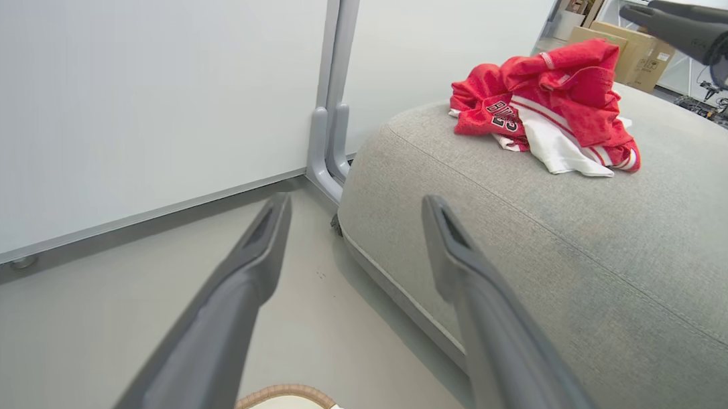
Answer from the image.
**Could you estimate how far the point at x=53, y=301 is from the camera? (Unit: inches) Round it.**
It's 20 in away.

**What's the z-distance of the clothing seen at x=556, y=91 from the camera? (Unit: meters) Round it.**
The depth is 0.42 m.

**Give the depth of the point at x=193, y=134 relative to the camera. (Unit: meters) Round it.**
That's 0.56 m.

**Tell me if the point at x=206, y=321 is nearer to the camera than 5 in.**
yep

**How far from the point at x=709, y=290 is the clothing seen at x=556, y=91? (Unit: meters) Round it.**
Around 0.27 m, point to point.

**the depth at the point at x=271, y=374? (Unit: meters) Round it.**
Depth: 0.50 m.

